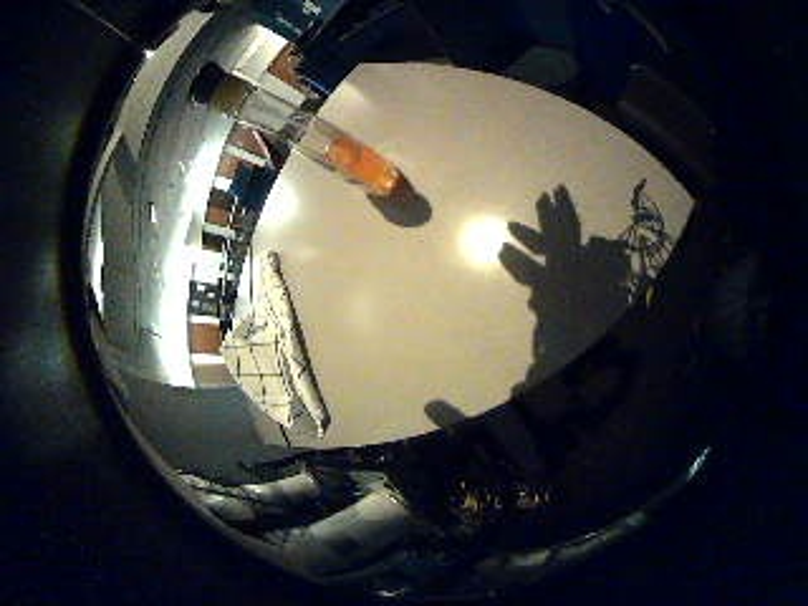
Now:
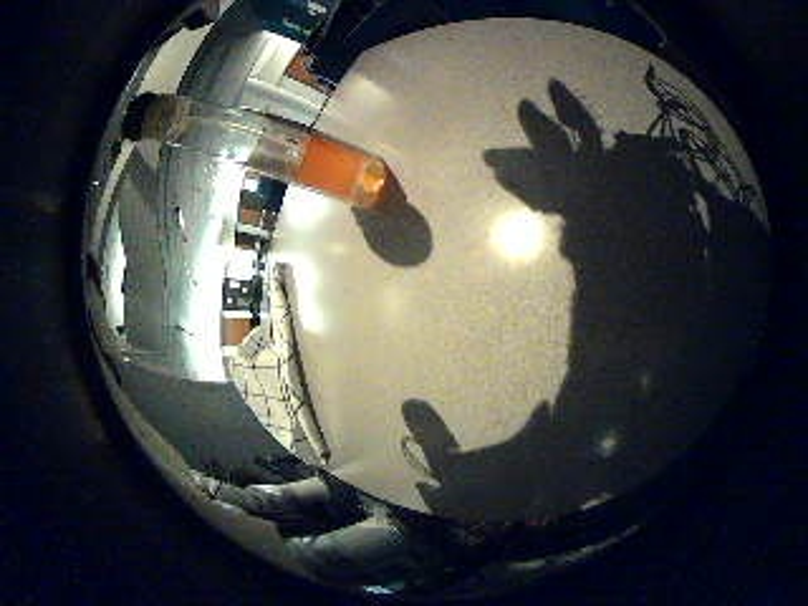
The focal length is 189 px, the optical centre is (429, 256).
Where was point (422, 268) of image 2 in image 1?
[422, 227]
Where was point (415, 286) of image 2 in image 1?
[418, 238]
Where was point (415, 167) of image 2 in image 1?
[416, 173]
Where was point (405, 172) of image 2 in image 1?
[409, 176]
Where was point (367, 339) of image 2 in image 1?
[381, 280]
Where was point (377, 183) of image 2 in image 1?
[390, 181]
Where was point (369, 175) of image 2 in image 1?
[387, 175]
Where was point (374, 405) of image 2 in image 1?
[386, 328]
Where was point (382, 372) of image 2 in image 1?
[394, 298]
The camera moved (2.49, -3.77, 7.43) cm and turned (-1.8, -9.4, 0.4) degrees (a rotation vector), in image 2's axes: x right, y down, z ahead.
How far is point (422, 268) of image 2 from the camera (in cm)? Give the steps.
Match in image 1: (422, 227)
Lens distortion: small
Corrected for the turn = (422, 227) rotated by (1.8, 9.4, -0.4) degrees = (453, 221)
Disparity in y = 221 - 268 = -47 px
Pixels from centre = 221 - 256 = -35 px
Depth = (focal length · move down - pixels from centre · move ahead) / disparity = (189 · (-3.77) - (-35) · 7.43) / (-47) = (-712.53 - (-260.05)) / (-47) = -452.48 / (-47) = 9.6 cm
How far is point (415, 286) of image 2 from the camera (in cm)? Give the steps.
Match in image 1: (418, 238)
Lens distortion: small
Corrected for the turn = (418, 238) rotated by (1.8, 9.4, -0.4) degrees = (449, 232)
Disparity in y = 232 - 286 = -54 px
Pixels from centre = 232 - 256 = -24 px
Depth = (focal length · move down - pixels from centre · move ahead) / disparity = (189 · (-3.77) - (-24) · 7.43) / (-54) = (-712.53 - (-178.32)) / (-54) = -534.21 / (-54) = 9.9 cm
